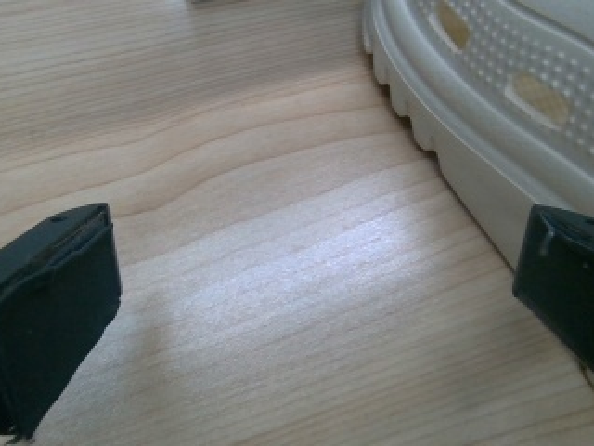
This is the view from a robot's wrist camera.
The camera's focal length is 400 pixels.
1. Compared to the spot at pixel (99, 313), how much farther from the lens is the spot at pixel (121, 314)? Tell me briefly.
Around 3.4cm deeper.
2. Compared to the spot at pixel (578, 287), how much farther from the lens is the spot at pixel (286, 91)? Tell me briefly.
Around 8.2cm deeper.
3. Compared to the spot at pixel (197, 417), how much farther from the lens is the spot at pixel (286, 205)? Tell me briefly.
Around 2.9cm deeper.
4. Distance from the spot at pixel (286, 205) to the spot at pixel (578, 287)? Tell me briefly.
Best guess: 8.2cm.
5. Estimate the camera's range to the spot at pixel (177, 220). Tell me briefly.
Approximately 12.6cm.
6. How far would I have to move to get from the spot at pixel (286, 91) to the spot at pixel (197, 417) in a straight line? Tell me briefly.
I get 11.3cm.
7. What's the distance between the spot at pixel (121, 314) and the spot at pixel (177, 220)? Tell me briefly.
About 3.2cm.
